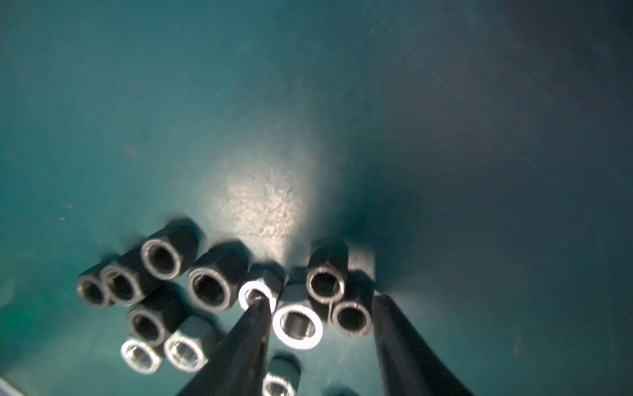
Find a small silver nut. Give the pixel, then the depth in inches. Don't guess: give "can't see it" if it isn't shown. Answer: column 246, row 293, 4.1 in
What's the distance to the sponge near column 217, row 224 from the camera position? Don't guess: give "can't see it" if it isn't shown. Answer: can't see it
